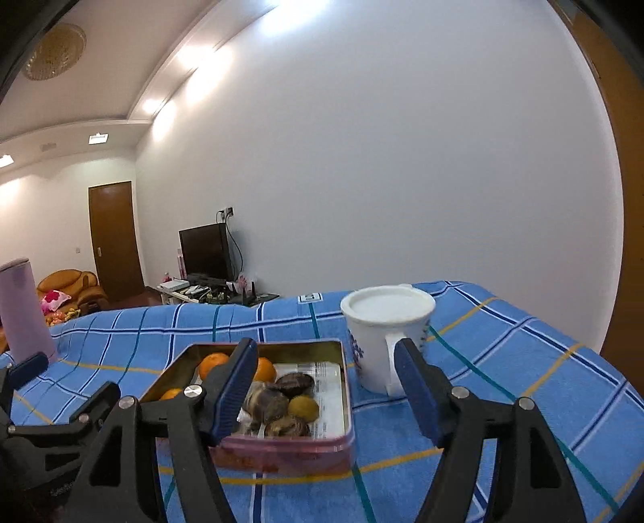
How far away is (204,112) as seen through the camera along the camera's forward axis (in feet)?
5.747

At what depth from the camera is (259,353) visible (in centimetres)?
29.1

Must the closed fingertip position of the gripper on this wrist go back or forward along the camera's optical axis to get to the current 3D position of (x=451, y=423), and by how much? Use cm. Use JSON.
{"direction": "back", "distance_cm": 6.6}

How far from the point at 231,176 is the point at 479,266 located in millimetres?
1757

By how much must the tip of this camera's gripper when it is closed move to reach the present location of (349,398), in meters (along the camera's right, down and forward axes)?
(0.019, 0.062, 0.053)

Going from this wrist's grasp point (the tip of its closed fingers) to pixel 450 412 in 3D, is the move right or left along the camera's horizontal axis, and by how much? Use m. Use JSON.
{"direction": "right", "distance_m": 0.042}

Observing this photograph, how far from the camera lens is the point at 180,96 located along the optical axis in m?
1.975

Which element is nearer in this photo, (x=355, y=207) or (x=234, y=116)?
(x=355, y=207)

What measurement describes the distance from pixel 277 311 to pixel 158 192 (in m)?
3.340

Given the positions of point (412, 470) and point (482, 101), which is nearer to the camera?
point (412, 470)

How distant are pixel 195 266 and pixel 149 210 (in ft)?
6.318

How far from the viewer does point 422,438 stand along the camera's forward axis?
171 millimetres

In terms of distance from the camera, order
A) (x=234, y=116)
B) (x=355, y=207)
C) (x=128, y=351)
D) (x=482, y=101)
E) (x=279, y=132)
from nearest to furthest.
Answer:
1. (x=128, y=351)
2. (x=482, y=101)
3. (x=355, y=207)
4. (x=279, y=132)
5. (x=234, y=116)

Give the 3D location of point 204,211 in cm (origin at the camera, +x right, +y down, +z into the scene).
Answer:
(-110.0, -60.3, 201.7)

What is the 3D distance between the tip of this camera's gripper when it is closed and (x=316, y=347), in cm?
16.6

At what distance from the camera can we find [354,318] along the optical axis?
0.227m

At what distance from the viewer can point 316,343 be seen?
0.286 m

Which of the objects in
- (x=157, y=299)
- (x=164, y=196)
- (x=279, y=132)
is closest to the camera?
(x=279, y=132)

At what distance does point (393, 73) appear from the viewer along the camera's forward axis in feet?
2.921

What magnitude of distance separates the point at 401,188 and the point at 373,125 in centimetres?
35.7

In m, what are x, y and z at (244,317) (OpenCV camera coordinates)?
(-0.121, 0.061, 0.358)

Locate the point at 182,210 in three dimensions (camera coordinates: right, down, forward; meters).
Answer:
(-1.531, -0.722, 2.275)

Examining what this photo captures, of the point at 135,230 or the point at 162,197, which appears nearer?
the point at 162,197

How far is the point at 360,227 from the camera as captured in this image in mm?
1242

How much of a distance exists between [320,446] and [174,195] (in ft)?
9.697

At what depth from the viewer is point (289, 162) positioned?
138.2 centimetres

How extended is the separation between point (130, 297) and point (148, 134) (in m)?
2.799
